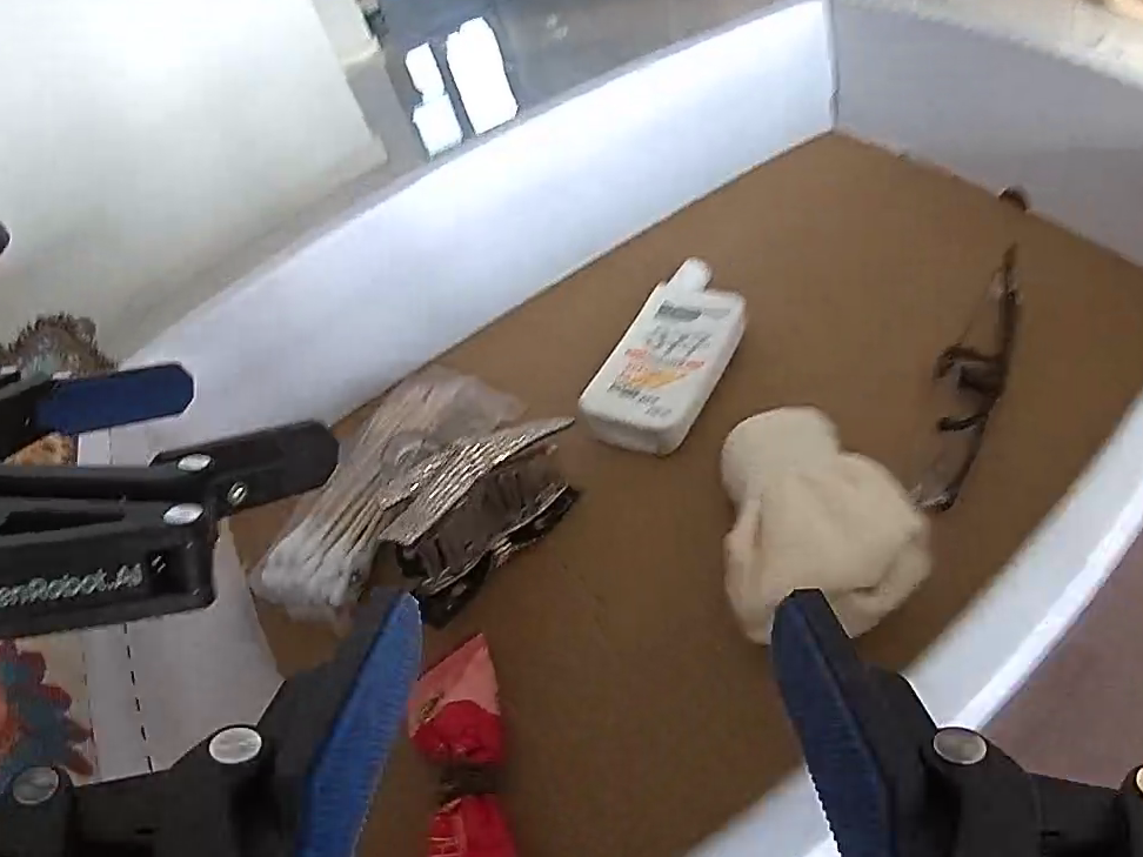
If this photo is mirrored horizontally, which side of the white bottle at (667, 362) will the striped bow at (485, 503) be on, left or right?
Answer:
Right.
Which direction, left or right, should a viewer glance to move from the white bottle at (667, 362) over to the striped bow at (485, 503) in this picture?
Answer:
Left.
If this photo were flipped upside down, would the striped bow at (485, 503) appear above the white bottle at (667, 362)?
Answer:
Yes.
